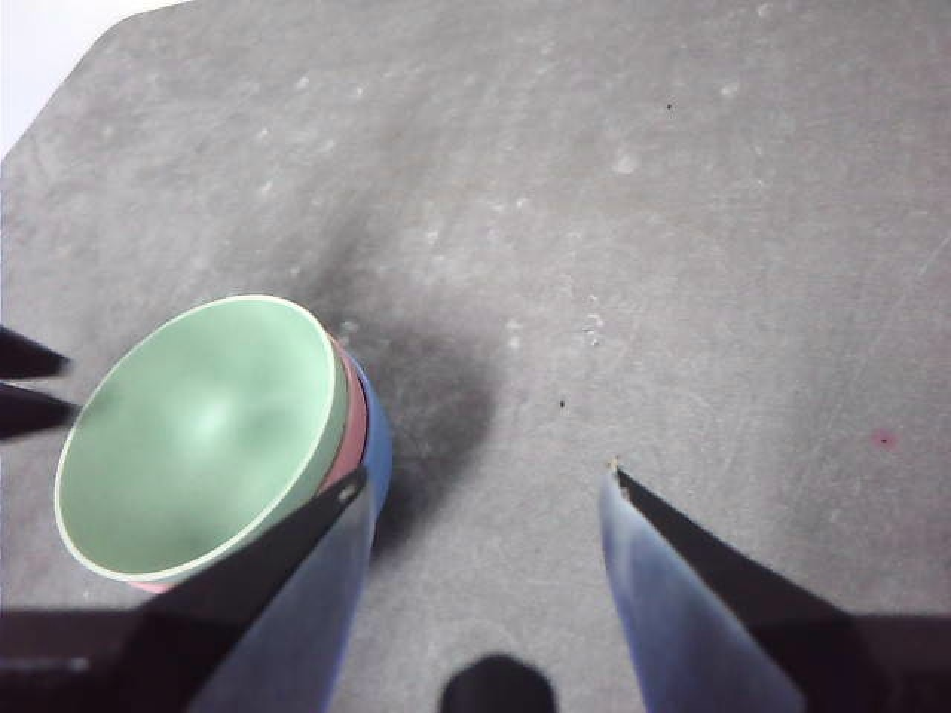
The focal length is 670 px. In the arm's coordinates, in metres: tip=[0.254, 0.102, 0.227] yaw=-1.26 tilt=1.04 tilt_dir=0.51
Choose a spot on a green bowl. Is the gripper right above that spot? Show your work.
Green bowl: pixel (210, 434)
Where the gripper would land: (631, 692)
Gap right in the picture ≈ -0.223 m
Gap up in the picture ≈ 0.138 m
Picture right, in the arm's axes = (cos(yaw), sin(yaw)) = (cos(-1.26), sin(-1.26)) = (0.306, -0.952)
Picture up, in the arm's axes = (-sin(yaw), cos(yaw)) = (0.952, 0.306)
Move = gap right × picture right + gap up × picture up = -0.223 × (0.306, -0.952) + 0.138 × (0.952, 0.306) = (0.063, 0.255) m
Goal = tip + move = (0.254, 0.102) + (0.063, 0.255) = (0.317, 0.357) m
Length of the move = √(0.063² + 0.255²) = 0.263 m
Lined up (within 0.02 m)? 0.263 ≥ 0.02, so no
